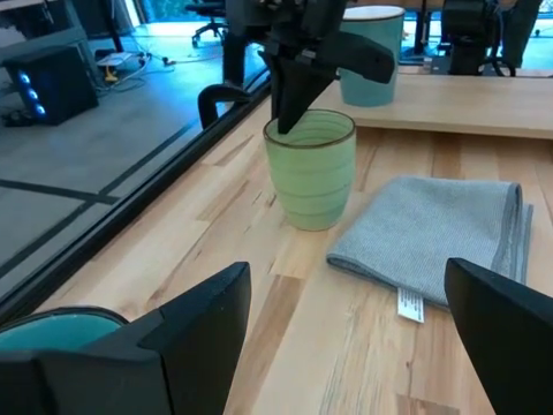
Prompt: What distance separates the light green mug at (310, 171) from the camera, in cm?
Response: Maybe 32.5 centimetres.

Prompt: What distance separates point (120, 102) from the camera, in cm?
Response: Maybe 348.4 centimetres.

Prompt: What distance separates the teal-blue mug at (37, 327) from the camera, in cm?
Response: Maybe 21.6 centimetres.

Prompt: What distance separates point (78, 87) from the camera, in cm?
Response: Maybe 324.6 centimetres.

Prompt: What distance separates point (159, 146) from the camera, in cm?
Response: Maybe 263.2 centimetres.

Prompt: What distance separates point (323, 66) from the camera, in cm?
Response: Maybe 32.8 centimetres.

